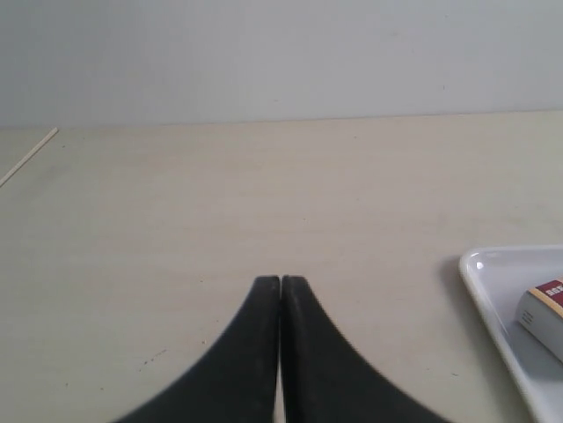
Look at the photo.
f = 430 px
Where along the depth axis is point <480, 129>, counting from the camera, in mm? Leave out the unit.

647

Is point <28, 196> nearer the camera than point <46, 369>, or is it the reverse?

point <46, 369>

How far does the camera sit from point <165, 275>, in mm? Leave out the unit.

422

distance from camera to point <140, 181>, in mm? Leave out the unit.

579

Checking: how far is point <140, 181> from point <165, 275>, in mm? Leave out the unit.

199

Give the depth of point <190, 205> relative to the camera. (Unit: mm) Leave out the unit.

523

